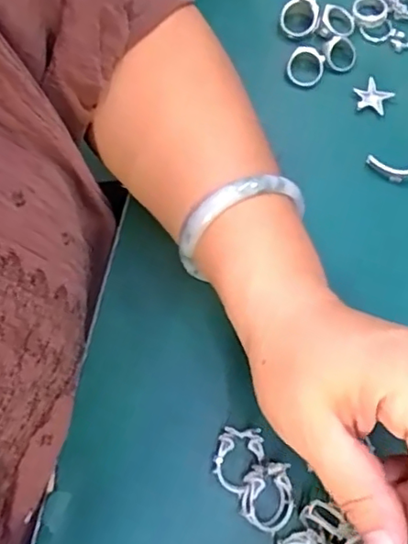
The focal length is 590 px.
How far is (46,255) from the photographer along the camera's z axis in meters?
0.25

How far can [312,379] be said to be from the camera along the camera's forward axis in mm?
222

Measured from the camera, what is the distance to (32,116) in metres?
0.24

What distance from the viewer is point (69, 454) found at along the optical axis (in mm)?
302

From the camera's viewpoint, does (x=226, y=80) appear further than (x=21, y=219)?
Yes

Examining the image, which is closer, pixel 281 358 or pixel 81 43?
pixel 281 358

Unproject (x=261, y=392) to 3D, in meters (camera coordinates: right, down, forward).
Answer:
(0.023, 0.048, 0.240)

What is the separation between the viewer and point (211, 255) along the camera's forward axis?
0.27 metres

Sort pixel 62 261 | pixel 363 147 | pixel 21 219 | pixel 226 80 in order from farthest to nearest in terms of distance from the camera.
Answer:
pixel 363 147 → pixel 226 80 → pixel 62 261 → pixel 21 219

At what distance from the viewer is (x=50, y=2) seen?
250mm

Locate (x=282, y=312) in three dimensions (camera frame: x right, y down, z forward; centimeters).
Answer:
(3.2, 1.6, 23.7)

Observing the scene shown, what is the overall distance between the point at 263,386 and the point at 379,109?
0.696 ft

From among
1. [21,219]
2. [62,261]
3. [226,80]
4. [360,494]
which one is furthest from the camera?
[226,80]

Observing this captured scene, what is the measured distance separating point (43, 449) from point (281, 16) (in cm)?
29.2

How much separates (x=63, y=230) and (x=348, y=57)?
23.1cm

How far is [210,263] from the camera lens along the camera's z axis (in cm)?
27.6

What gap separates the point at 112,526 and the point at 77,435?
0.05 metres

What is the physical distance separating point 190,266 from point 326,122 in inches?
5.58

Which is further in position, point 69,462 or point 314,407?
point 69,462

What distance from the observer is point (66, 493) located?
29.8 cm

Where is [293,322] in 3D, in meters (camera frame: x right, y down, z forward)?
(0.035, 0.020, 0.232)

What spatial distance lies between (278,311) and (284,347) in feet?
0.05

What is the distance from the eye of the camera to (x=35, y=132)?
24.9 centimetres
